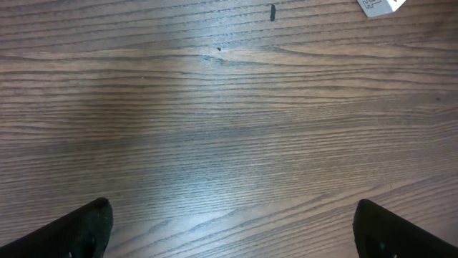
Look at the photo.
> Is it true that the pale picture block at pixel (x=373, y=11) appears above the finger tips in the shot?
Yes.
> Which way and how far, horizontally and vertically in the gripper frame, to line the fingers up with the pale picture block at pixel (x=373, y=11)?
Move the gripper 0.129 meters to the right and 0.077 meters up.
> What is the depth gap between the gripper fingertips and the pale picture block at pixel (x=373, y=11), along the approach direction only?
About 0.163 meters.
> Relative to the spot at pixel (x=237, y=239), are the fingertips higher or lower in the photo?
In the photo, the fingertips appear higher than the spot at pixel (x=237, y=239).
